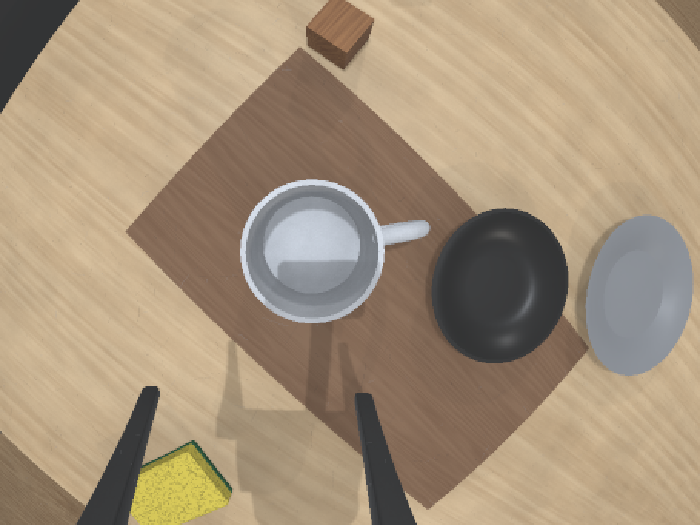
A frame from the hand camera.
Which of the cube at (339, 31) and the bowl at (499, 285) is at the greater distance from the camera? The bowl.
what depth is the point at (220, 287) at Around 32.4cm.
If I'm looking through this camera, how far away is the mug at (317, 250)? Around 32.4cm.
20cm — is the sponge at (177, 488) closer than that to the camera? No.
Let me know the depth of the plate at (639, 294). Around 35.4cm.
